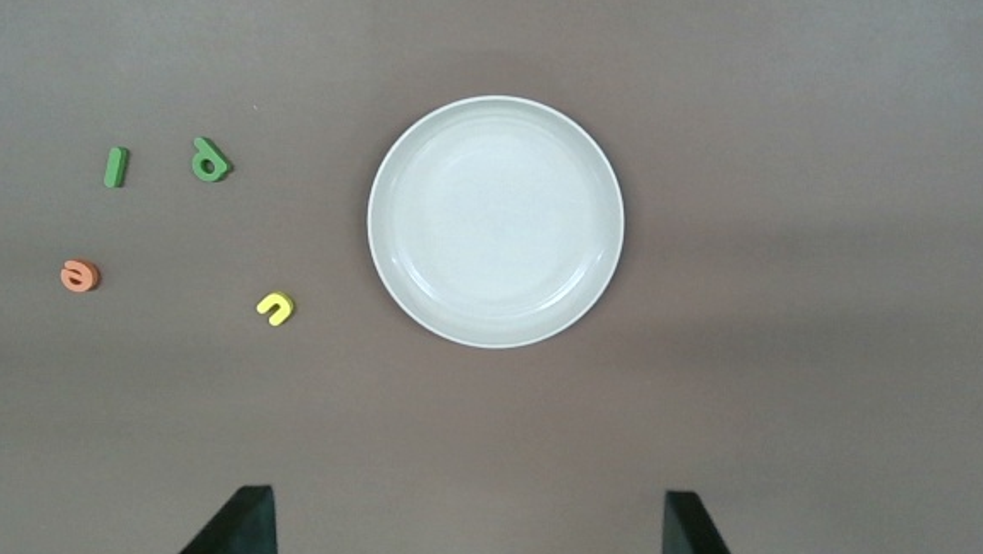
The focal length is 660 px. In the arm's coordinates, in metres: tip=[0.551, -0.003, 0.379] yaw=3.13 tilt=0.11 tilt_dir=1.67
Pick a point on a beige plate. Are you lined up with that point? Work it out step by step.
Beige plate: at (498, 220)
Spot straight below the gripper: (494, 234)
Error right in the picture ≈ 0.003 m
Error up in the picture ≈ 0.012 m
Picture right, in the arm's axes = (cos(yaw), sin(yaw)) = (cos(3.13), sin(3.13)) = (-1.000, 0.012)
Picture up, in the arm's axes = (-sin(yaw), cos(yaw)) = (-0.012, -1.000)
Move = error right × picture right + error up × picture up = 0.003 × (-1.000, 0.012) + 0.012 × (-0.012, -1.000) = (-0.003, -0.012) m
New position = tip + move = (0.551, -0.003) + (-0.003, -0.012) = (0.548, -0.015) m
Distance to move = √((-0.003)² + (-0.012)²) = 0.012 m
Lined up (within 0.02 m)? 0.012 < 0.02, so yes
